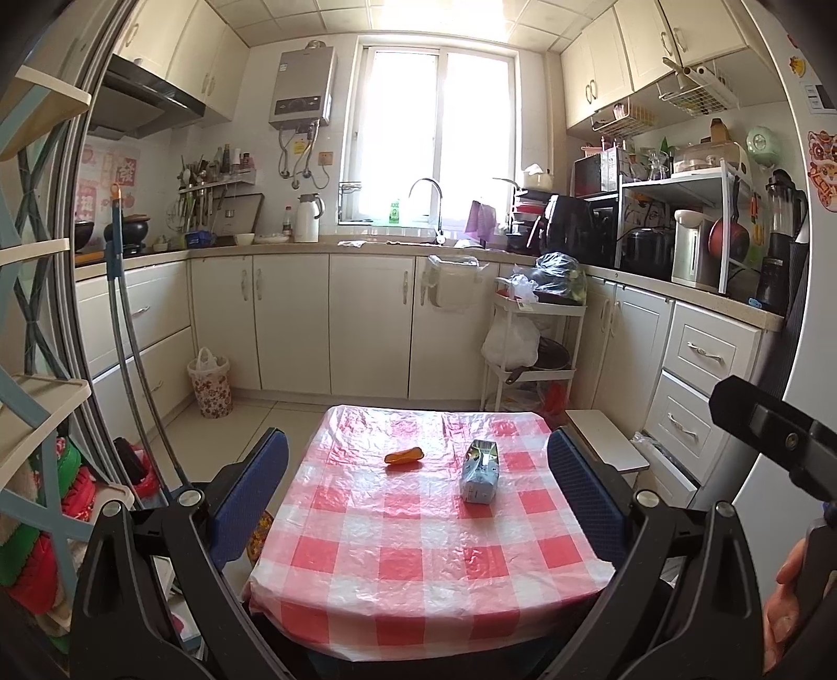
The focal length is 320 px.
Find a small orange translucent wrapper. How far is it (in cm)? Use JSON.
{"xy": [403, 457], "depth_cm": 54.2}
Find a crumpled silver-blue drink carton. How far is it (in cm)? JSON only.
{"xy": [480, 470], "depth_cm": 47.6}
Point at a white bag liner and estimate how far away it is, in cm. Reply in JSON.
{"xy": [206, 361], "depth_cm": 125.6}
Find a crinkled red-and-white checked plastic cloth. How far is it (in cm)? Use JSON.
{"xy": [418, 564], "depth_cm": 33.5}
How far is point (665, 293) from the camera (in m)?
0.766
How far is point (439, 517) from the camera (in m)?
0.425
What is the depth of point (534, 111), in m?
1.581
